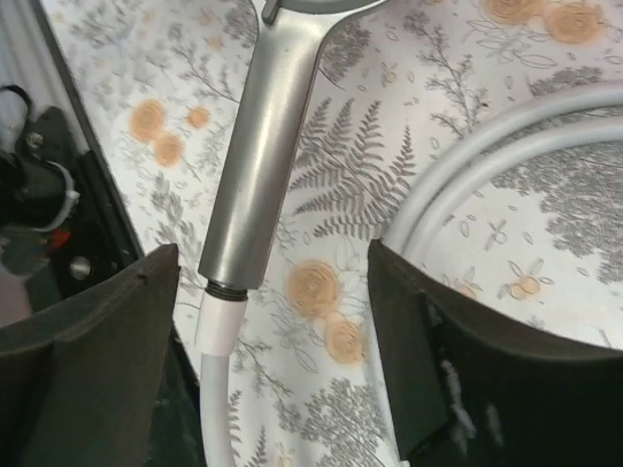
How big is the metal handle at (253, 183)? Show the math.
True size: about 12.6 cm
Edges: (226, 285), (298, 14)
Apparent size = sqrt((298 - 226)^2 + (285 - 14)^2) = 280 px
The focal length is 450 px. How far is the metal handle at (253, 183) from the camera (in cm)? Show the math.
Distance = focal length * true size / apparent size = 450 * 12.6 / 280 = 20.2 cm
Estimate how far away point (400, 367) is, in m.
0.11
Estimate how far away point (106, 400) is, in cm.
8.7
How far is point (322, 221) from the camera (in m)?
0.32
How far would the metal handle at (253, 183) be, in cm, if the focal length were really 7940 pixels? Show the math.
Distance = focal length * true size / apparent size = 7940 * 12.6 / 280 = 357.3 cm
